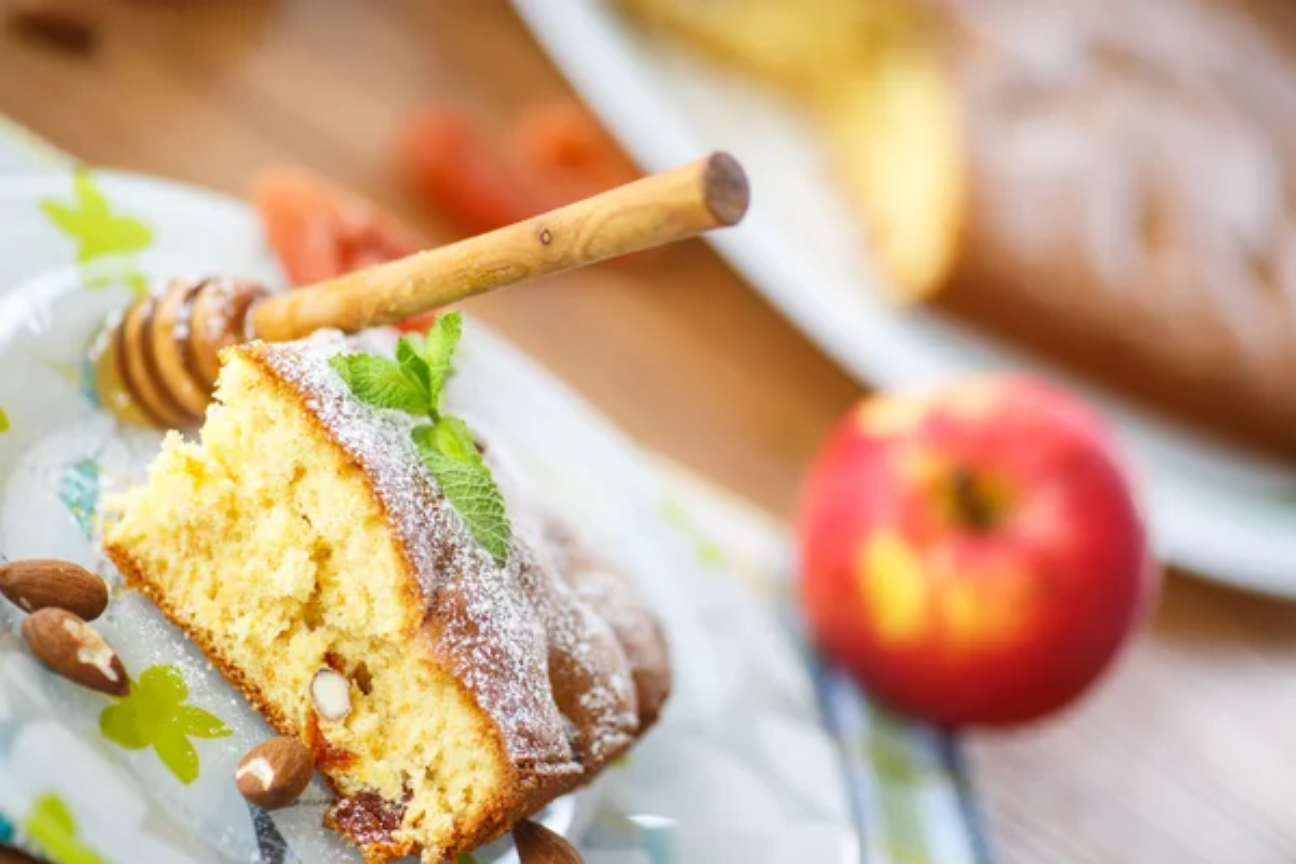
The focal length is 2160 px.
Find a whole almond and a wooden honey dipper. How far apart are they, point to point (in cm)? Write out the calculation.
Whole almond: pixel (74, 651), depth ≈ 35.1 cm
Wooden honey dipper: pixel (398, 290), depth ≈ 38.0 cm
Difference in the image plane ≈ 7.8 cm
Depth difference = 38.0 − 35.1 = 2.9 cm
Total distance = √(difference in the image plane² + depth difference²) = √(7.8² + 2.9²) = 8.3 cm
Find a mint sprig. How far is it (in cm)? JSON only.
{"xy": [439, 430], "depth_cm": 38.1}
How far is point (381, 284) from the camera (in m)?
0.383
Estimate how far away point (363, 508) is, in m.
0.362
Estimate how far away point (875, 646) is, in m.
0.544
